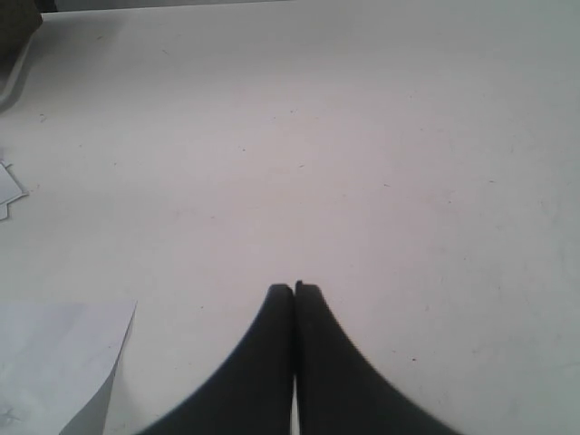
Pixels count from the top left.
Of the spot at [349, 261] and the spot at [45, 384], the more distant from the viewpoint is the spot at [349, 261].
Subtracting the depth of the spot at [559, 361] from that of the spot at [242, 243] gives 7 centimetres.
The spot at [45, 384] lies at a distance from the spot at [559, 361] of about 28 centimetres.
Between the spot at [503, 205] and the spot at [349, 261], the distance is 13 centimetres.
The depth of the spot at [165, 76] is 51 centimetres.
